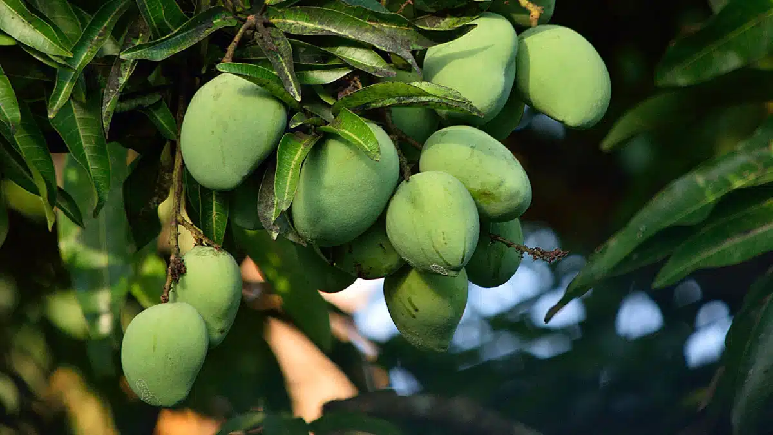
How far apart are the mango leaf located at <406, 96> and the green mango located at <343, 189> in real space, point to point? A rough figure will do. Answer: around 85 millimeters
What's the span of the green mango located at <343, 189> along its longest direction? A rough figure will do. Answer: around 100 millimeters
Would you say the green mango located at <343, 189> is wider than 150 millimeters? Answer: no
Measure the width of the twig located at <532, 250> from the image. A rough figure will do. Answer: around 6 millimeters
